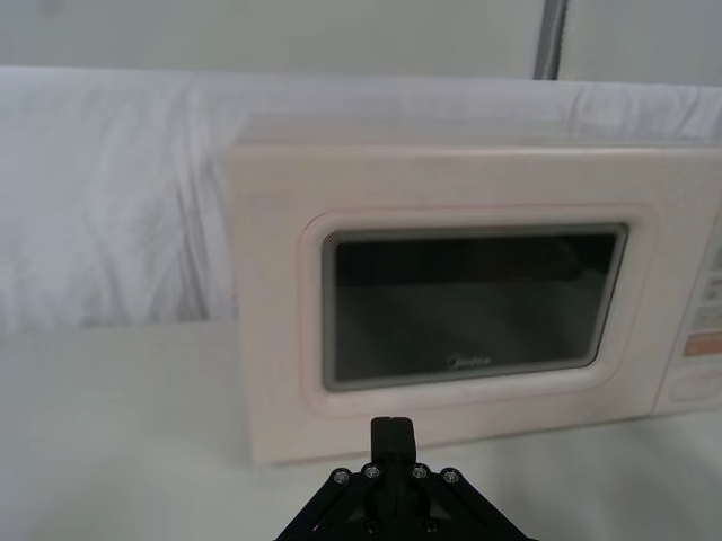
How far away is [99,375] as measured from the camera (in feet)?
1.512

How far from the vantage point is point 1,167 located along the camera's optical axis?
52.7 centimetres

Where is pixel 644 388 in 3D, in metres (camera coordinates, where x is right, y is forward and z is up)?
(0.242, 0.383, -0.101)

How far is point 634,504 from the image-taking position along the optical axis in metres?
0.325

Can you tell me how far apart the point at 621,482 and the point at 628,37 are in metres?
0.828

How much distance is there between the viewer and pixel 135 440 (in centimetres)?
37.9

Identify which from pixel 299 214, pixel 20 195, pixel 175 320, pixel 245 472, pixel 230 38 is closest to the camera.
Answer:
pixel 299 214

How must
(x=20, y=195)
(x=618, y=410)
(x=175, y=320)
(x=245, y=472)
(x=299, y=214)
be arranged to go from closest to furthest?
1. (x=299, y=214)
2. (x=245, y=472)
3. (x=618, y=410)
4. (x=20, y=195)
5. (x=175, y=320)

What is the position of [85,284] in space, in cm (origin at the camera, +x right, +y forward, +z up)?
(-37.6, 59.8, -1.7)

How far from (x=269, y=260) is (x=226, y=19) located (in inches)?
23.80

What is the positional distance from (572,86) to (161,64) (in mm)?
616

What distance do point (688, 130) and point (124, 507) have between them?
86.5 centimetres

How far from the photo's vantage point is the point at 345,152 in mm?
257

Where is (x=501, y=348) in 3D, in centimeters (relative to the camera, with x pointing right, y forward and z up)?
(10.6, 34.4, -5.9)

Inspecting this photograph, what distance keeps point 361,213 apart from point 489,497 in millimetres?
231

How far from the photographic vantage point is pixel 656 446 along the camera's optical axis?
377 mm

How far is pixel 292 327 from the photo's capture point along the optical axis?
293 millimetres

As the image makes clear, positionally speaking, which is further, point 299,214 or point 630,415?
point 630,415

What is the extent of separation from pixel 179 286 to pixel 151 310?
54 millimetres

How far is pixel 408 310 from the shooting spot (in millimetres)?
313

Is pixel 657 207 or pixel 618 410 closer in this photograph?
pixel 657 207

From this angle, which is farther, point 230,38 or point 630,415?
point 230,38

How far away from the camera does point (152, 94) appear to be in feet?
1.748
